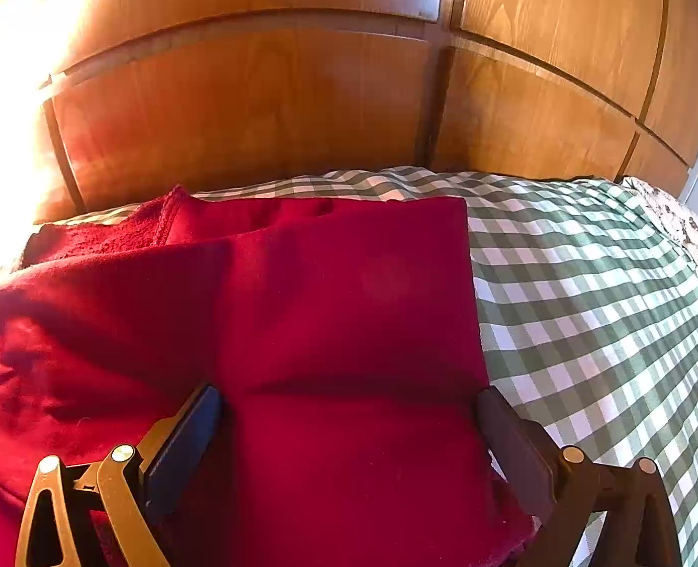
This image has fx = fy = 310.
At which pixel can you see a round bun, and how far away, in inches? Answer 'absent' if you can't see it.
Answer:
absent
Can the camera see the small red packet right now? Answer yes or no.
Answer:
no
Not the pixel distance, the real one: how far is the green-and-white checked cloth at 601,310 from pixel 424,173? In inches, please. No need to be exact. Just the number. Answer 'absent' if you can't see it.
Answer:
8
What's the range from the camera to pixel 243,259? In inches, please. No need to be exact. Just the number.
Answer:
5
distance camera pixel 278,316
In inches, please. No need to be exact. Just the number.
Answer:
5
What's the z-distance of the red fleece garment at 340,320 from the camera? In inches, please. No need to be exact. Just the number. Answer 'absent' if you can't see it.
Answer:
5
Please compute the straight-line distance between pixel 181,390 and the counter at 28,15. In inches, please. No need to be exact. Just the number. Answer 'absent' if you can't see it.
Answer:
absent
